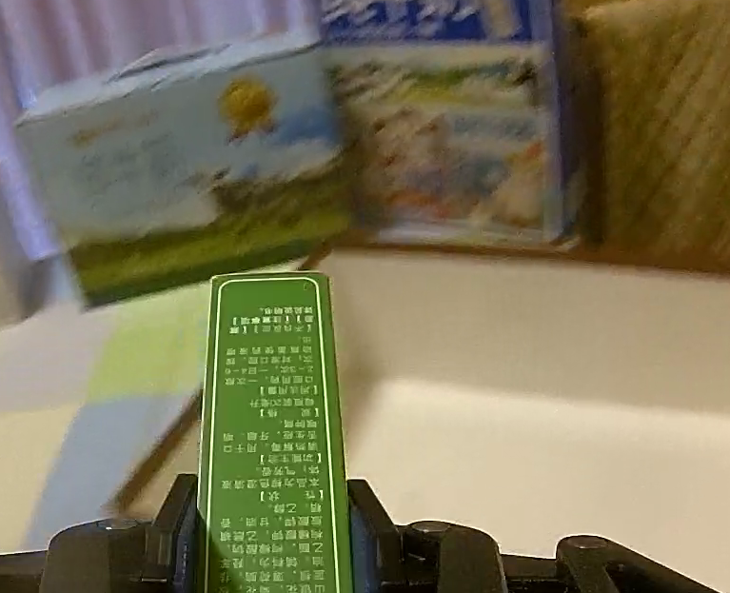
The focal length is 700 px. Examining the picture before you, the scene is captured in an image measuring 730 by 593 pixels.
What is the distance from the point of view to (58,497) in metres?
0.46

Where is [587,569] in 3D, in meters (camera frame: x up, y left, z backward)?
(-0.034, -0.029, -0.083)

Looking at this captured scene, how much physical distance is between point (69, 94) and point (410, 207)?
343 mm

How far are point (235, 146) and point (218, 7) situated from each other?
3.220 feet

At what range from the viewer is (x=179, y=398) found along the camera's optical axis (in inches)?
21.08

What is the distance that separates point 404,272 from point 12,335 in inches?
16.49

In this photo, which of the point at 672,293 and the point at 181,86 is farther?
the point at 181,86

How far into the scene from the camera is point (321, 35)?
63.6 cm

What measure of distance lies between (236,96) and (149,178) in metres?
0.11

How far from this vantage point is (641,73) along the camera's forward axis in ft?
2.18

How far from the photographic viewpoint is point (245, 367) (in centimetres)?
14.2

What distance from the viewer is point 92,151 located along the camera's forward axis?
1.922 feet

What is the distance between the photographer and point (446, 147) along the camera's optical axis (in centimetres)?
64.6

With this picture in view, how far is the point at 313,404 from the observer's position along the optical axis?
0.447 ft

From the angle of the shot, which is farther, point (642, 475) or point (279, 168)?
point (279, 168)

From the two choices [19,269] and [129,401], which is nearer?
[129,401]

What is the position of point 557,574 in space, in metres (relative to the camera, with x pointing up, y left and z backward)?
(-0.036, -0.026, -0.087)

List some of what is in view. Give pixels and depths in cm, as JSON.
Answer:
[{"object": "blue milk carton", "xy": [441, 86], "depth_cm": 61.5}, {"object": "green carton", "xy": [279, 485], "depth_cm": 12.3}]
